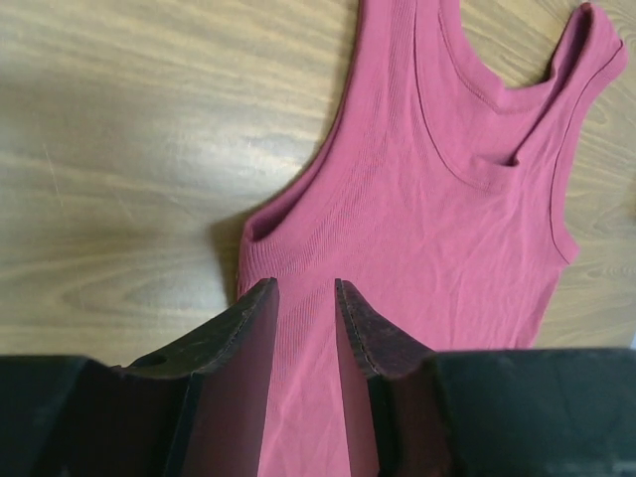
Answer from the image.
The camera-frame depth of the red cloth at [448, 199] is 27.6 centimeters.
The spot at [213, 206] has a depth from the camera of 18.1 centimeters.
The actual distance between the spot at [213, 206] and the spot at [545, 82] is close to 27.9 centimeters.
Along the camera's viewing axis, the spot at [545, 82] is 30.2 centimeters out.
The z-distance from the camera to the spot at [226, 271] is 19.4 centimeters.
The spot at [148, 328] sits 17.9 centimeters from the camera.
